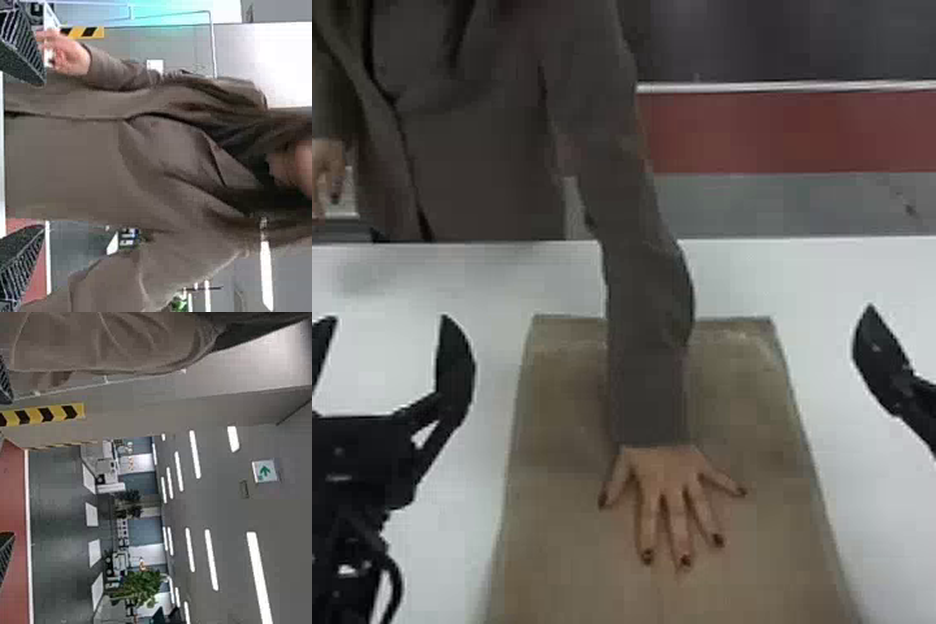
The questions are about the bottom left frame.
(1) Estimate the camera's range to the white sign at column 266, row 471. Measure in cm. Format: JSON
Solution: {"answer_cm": 310.6}
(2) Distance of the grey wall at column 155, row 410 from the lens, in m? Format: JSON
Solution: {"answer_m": 2.315}
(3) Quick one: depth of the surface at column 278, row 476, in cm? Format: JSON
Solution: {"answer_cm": 311.3}
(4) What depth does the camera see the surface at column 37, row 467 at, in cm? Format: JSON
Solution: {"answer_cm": 333.1}
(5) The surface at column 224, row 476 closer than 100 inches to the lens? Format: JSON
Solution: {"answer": false}
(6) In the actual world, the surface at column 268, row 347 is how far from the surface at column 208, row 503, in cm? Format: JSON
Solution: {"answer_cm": 412.9}
